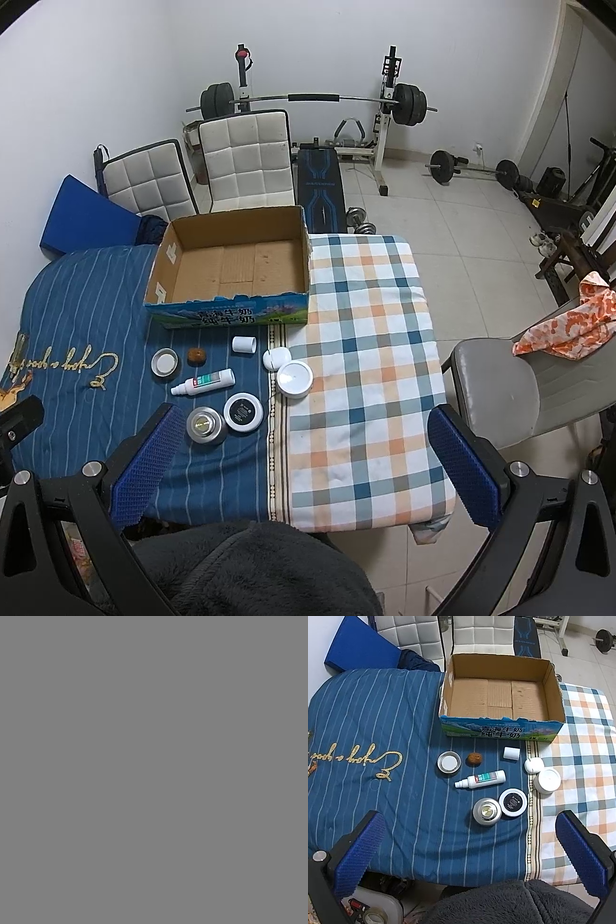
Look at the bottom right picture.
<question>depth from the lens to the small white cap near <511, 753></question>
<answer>roughly 21.6in</answer>
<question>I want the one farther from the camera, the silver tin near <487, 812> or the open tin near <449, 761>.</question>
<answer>the open tin</answer>
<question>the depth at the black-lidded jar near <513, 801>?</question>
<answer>roughly 19.3in</answer>
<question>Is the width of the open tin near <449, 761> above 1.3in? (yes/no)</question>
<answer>yes</answer>
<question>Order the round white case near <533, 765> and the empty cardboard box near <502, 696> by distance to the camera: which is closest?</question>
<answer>the round white case</answer>
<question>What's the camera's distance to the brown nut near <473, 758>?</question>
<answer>roughly 21.3in</answer>
